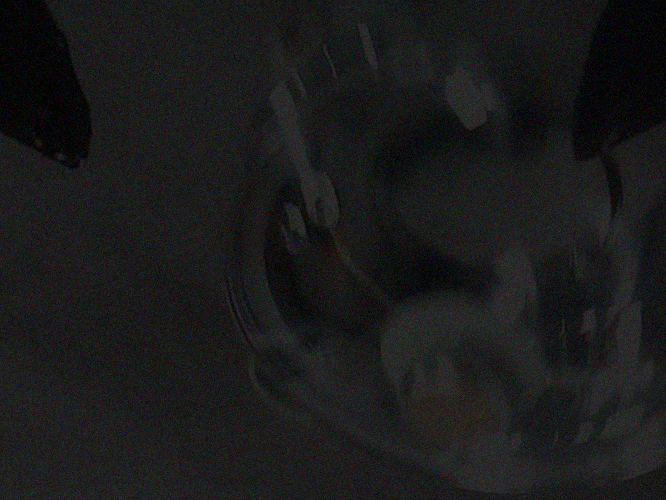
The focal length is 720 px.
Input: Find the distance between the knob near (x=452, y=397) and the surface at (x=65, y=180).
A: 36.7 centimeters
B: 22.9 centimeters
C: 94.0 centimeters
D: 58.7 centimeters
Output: A
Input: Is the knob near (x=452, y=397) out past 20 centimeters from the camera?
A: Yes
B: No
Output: A
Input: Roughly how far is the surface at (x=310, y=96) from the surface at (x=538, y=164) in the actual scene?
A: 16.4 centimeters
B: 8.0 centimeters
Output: A
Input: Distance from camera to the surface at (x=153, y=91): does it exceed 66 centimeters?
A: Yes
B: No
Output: B
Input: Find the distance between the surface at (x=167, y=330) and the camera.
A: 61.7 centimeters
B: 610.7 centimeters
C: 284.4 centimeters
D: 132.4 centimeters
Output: A
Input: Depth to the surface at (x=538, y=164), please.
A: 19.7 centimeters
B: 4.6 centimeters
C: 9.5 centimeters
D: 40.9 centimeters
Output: D
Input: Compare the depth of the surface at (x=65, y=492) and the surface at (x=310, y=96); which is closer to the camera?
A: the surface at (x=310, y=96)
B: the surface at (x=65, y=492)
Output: A
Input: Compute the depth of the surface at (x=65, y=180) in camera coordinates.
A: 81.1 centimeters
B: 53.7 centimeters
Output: B
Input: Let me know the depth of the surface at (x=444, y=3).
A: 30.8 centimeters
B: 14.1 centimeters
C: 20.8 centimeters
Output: A
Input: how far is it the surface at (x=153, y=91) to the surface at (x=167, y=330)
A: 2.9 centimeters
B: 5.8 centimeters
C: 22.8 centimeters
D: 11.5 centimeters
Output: C
